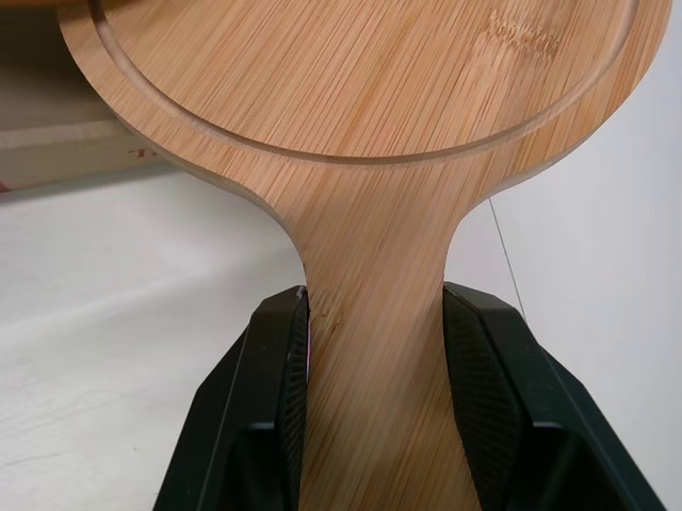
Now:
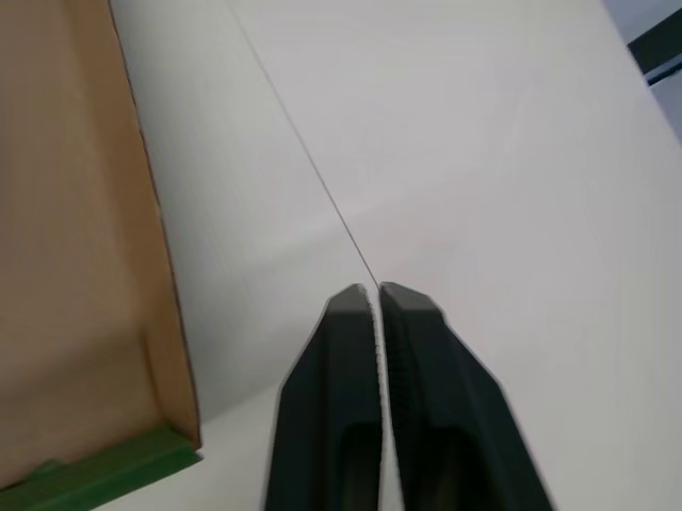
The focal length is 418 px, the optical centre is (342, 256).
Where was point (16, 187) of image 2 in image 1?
out of view
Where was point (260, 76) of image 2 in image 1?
out of view
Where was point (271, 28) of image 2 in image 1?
out of view
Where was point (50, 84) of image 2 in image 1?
out of view
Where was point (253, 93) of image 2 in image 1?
out of view
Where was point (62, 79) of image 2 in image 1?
out of view
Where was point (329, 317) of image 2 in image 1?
on the gripper
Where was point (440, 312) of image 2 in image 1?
on the gripper
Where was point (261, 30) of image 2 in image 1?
out of view
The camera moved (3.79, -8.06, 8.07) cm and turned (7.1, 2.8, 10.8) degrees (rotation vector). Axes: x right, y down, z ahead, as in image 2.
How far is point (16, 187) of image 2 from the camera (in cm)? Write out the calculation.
Same point in image 1: out of view, so can't triangulate
Depth ~ 14.0 cm
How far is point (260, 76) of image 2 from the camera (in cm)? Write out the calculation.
Same point in image 1: out of view, so can't triangulate
Depth ~ 19.7 cm
